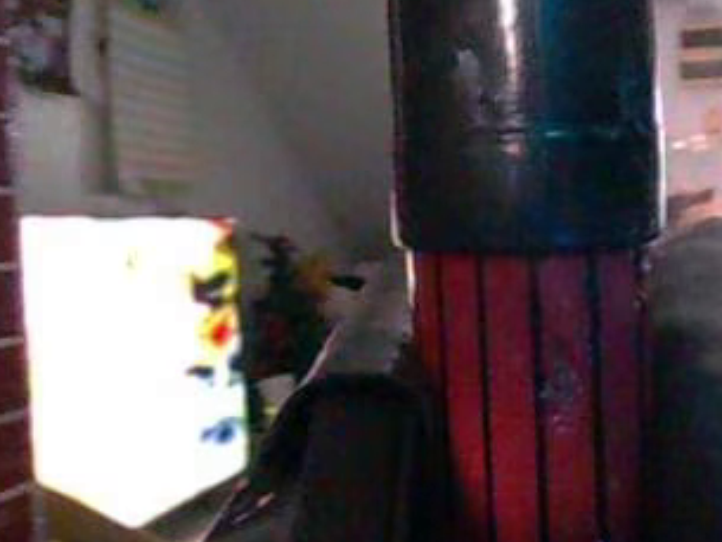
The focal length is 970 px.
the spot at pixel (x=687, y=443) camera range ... 7.0 cm
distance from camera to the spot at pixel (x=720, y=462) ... 6.7 cm
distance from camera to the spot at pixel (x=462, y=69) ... 7.0 cm
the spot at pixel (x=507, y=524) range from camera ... 7.4 cm
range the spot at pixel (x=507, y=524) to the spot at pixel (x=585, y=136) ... 3.0 cm
